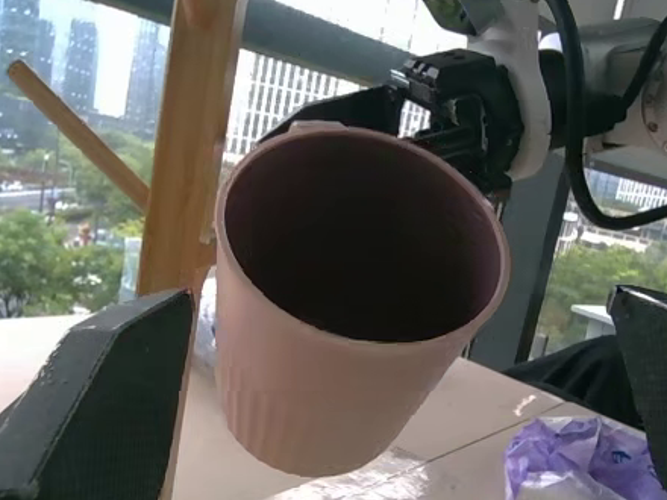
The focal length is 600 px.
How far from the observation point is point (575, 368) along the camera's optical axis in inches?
34.17

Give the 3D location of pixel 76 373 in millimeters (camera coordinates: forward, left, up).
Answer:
(67, 29, -14)

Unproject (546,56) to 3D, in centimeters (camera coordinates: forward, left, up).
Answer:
(27.8, -9.9, 9.0)

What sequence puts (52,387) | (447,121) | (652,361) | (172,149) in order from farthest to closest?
(447,121) > (172,149) > (652,361) > (52,387)

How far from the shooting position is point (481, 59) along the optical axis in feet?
0.846

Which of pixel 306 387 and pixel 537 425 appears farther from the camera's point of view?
pixel 537 425

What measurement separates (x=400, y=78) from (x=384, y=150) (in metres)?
0.118

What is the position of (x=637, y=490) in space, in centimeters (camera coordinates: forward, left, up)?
(39.3, -20.7, -16.4)

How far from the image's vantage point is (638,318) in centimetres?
9.1

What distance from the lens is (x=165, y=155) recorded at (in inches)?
7.85

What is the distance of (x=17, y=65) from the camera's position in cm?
20.9

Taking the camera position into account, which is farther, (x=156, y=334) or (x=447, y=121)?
(x=447, y=121)

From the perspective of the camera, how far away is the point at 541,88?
26.6 centimetres

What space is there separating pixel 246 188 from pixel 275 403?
60mm

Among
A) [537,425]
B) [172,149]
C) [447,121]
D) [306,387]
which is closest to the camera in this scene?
[306,387]

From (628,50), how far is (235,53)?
0.640ft

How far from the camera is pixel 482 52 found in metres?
0.268

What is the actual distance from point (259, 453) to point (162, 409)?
113mm

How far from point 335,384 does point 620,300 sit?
2.75 inches

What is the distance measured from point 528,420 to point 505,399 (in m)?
0.064

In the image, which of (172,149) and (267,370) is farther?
(172,149)

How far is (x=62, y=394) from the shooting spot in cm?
6.4

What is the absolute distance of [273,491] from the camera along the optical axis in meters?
0.390
